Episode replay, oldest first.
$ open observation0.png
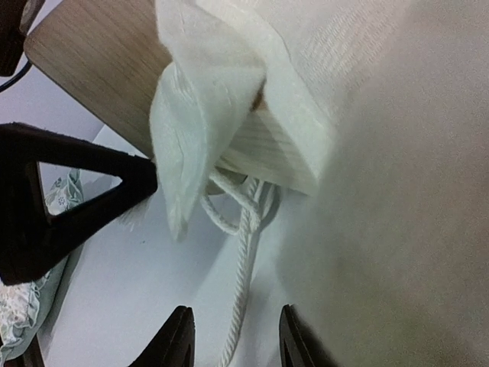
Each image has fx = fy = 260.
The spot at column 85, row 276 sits 231 millimeters from the camera.
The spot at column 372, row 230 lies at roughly 103 millimeters from the camera.
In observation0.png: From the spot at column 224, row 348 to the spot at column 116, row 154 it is 110 millimeters.
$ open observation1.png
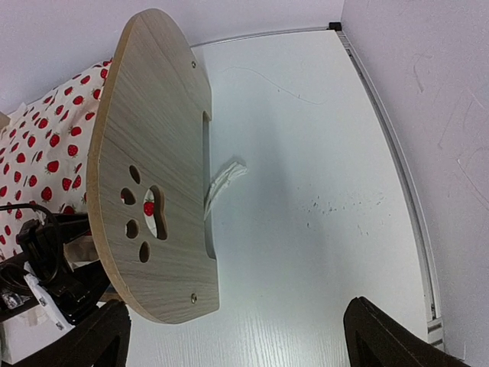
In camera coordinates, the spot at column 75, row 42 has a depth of 487 millimeters.
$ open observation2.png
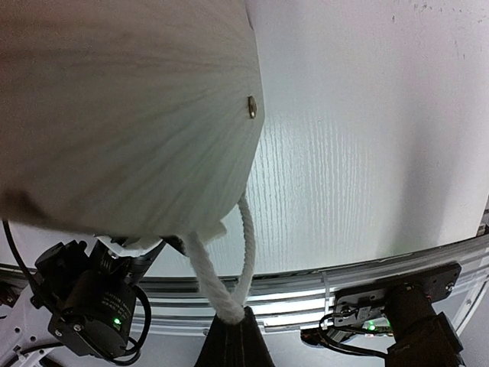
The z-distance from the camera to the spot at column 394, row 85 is 203 millimeters.
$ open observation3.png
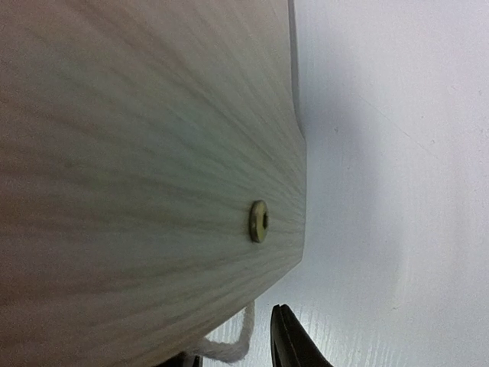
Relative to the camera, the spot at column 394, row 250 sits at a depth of 142 millimeters.
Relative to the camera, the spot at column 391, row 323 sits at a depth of 134 millimeters.
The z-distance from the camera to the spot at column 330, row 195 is 160 millimeters.
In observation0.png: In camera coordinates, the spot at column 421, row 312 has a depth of 74 millimeters.
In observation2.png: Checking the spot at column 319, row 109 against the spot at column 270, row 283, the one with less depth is the spot at column 319, row 109.
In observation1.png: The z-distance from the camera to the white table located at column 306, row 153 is 424 millimeters.
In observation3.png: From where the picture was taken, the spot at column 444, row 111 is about 142 millimeters away.
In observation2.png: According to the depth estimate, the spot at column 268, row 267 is 299 millimeters from the camera.
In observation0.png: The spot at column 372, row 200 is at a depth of 107 millimeters.
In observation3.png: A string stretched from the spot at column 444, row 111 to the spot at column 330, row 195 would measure 108 millimeters.
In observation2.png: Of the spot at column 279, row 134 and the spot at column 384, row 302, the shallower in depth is the spot at column 279, row 134.
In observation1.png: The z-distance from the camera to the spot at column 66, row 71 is 559 millimeters.
